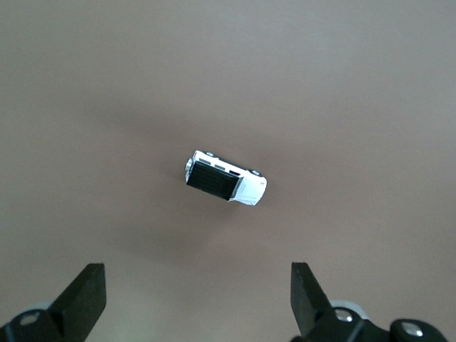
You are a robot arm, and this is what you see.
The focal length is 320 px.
- How wide must the gripper open to fit around the white jeep toy near (x=210, y=174)?
- The width across the white jeep toy near (x=210, y=174) works out to 55 mm.
- Before I go further, how long is the white jeep toy near (x=210, y=174)?
- At its longest, the white jeep toy near (x=210, y=174) measures roughly 131 mm.
